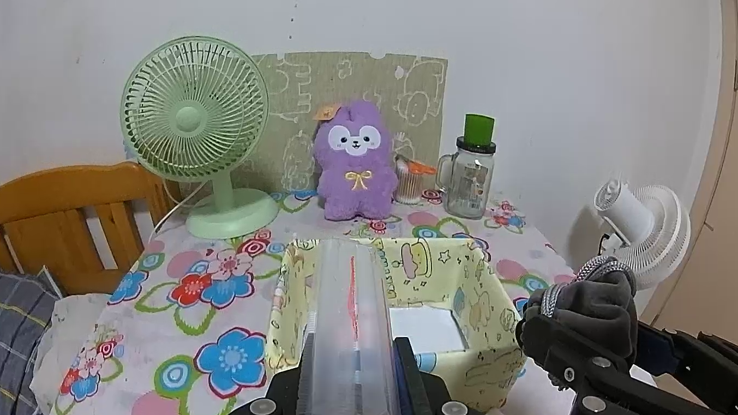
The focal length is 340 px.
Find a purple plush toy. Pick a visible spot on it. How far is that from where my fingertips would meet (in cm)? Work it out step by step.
Where the fingertips would meet: pixel (354, 345), depth ≈ 13.1 cm
Purple plush toy: pixel (354, 166), depth ≈ 54.4 cm
Ahead = object depth - fingertip depth = 54.4 - 13.1 = 41.3 cm
Right of the fingertips ≈ 0.0 cm
Down from the fingertips ≈ -18.7 cm
Distance = sqrt(ahead^2 + right^2 + down^2) = sqrt(41.3^2 + 0.0^2 + (-18.7)^2) = 45.3 cm
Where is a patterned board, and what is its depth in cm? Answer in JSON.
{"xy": [352, 95], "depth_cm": 59.0}
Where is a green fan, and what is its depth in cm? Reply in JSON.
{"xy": [196, 122], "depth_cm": 37.4}
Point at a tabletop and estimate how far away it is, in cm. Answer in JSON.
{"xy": [177, 341], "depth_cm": 33.7}
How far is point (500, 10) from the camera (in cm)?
49.3
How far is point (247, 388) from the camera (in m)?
0.295
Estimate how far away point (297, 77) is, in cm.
55.9
